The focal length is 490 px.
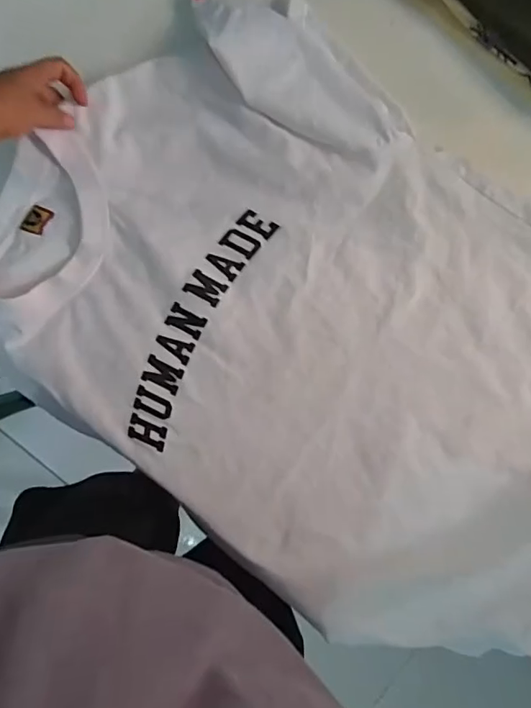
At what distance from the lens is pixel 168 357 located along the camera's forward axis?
0.50m

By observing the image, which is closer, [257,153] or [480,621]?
[257,153]

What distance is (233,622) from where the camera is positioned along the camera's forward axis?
34.2 centimetres

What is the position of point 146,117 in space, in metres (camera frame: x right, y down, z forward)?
(-0.117, -0.235, 0.465)

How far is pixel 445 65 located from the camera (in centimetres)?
48.0

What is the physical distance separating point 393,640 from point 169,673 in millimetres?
345

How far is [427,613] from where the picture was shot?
528mm

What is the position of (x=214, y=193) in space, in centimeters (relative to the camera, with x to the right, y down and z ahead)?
(-5.2, -16.6, 48.8)

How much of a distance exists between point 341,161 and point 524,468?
382 mm

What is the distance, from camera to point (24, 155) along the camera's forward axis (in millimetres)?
455

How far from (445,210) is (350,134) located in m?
0.13

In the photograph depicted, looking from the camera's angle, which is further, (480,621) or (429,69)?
(480,621)

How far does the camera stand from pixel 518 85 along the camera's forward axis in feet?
1.59

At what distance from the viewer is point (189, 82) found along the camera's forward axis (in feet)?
1.50

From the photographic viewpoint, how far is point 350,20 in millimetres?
477

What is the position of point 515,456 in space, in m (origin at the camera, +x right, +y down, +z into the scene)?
(0.271, 0.109, 0.523)

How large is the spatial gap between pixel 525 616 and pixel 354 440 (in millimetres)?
261

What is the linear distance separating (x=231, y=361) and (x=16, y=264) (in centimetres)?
22.7

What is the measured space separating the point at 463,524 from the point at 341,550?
0.13 meters

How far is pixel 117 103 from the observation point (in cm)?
45.8
